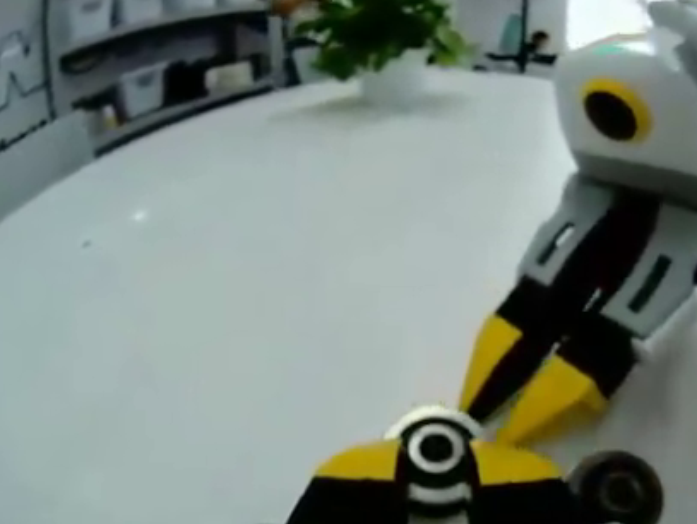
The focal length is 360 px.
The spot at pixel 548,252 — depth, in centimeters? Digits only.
14.5
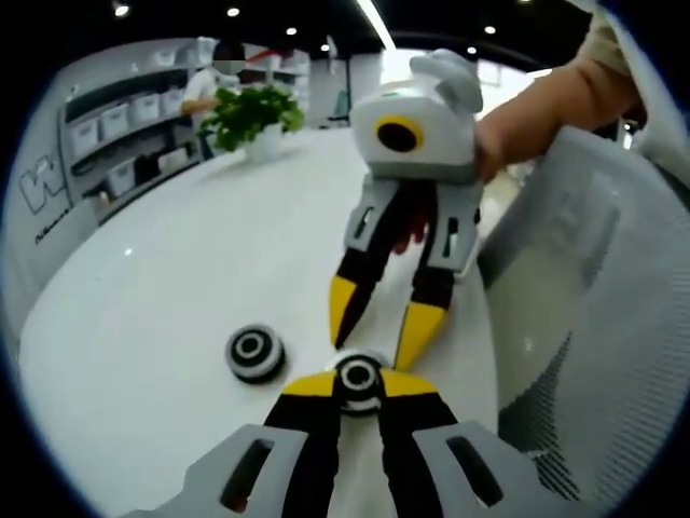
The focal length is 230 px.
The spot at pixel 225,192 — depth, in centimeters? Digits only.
45.6
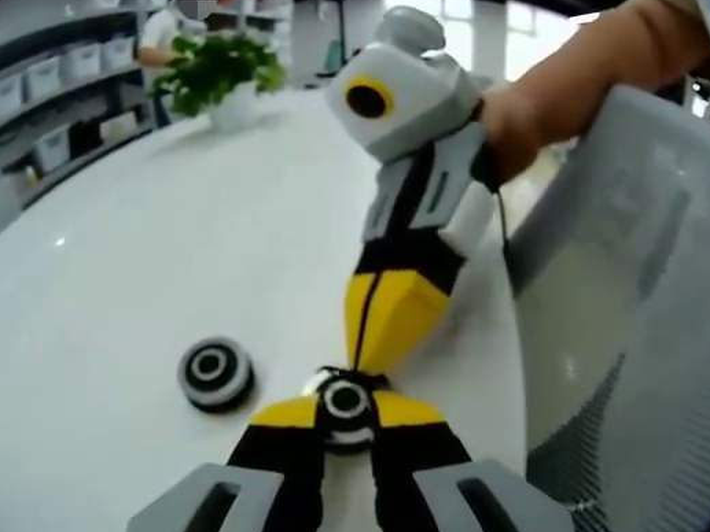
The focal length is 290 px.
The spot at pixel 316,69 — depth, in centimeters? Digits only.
396.3
